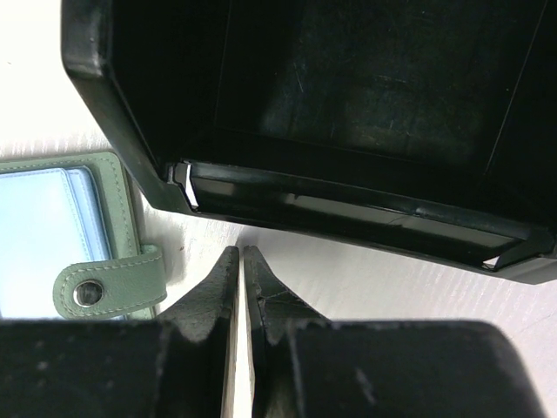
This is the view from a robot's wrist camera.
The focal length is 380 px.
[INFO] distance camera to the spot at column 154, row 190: 10cm.
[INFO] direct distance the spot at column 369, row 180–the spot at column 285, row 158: 3cm.
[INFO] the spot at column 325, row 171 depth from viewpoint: 11cm.
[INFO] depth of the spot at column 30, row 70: 14cm.
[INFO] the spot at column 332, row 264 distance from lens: 15cm.
